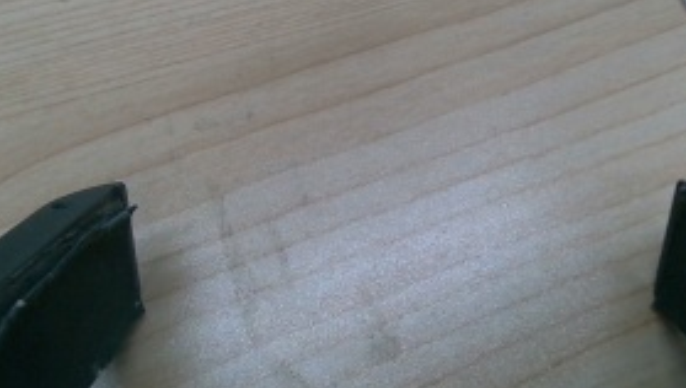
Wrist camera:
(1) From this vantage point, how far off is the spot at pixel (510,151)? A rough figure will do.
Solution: roughly 11 centimetres
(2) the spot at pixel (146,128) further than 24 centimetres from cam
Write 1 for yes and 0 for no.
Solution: 0
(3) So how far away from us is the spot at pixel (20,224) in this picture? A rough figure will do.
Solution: roughly 7 centimetres
